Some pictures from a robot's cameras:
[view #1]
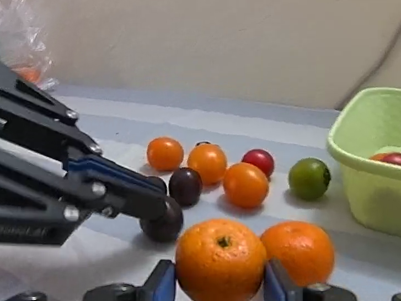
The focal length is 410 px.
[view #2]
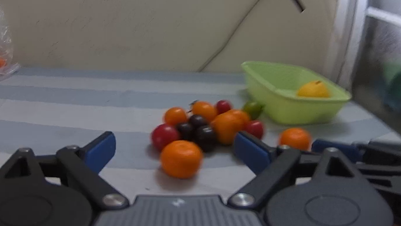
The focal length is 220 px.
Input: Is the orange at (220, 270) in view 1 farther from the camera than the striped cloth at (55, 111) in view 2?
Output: no
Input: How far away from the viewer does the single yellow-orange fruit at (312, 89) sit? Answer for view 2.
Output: 312 mm
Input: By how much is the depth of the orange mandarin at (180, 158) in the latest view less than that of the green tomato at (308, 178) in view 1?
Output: 92 mm
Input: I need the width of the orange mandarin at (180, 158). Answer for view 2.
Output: 40 mm
